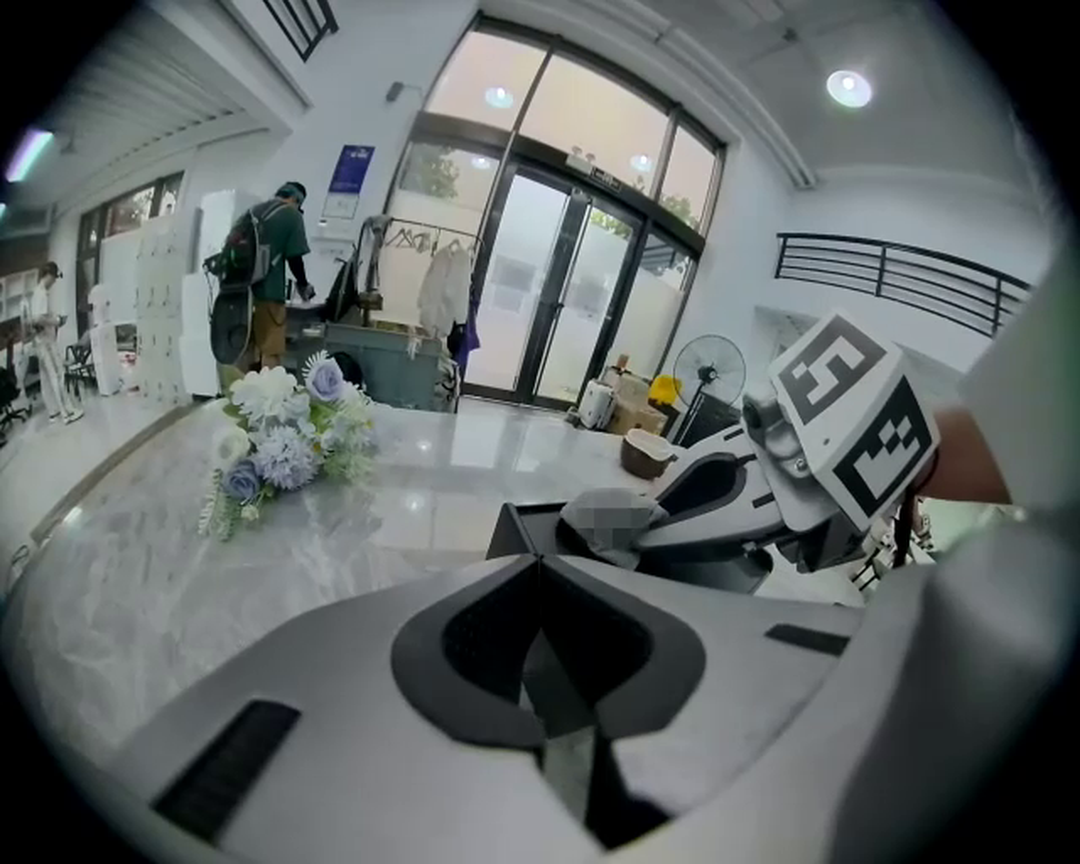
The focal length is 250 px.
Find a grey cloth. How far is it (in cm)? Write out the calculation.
Position in the image: (610, 520)
Endpoints: (576, 499), (640, 536)
Size in the image = √((640 − 576)² + (536 − 499)²) = 74 px
Physical size ≈ 5.3 cm
Distance from the camera = focal length × physical size / size in the image = 250 × 5.3 / 74 = 17.9 cm
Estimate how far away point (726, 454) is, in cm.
15.7
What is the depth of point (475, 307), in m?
2.245
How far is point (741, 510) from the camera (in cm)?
12.2
